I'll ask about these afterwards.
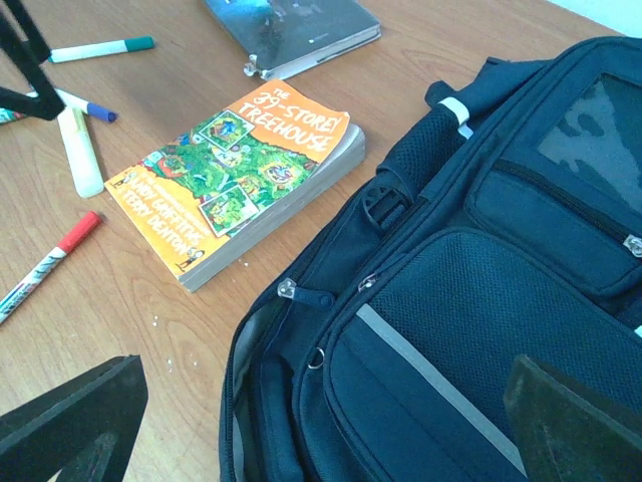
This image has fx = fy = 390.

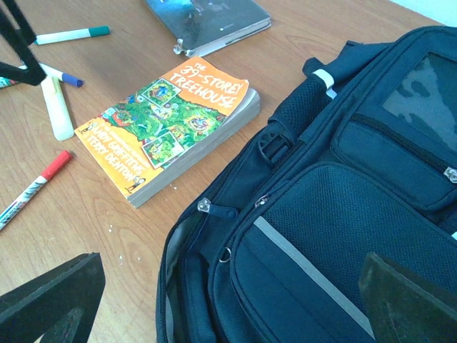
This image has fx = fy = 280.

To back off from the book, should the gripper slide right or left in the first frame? right
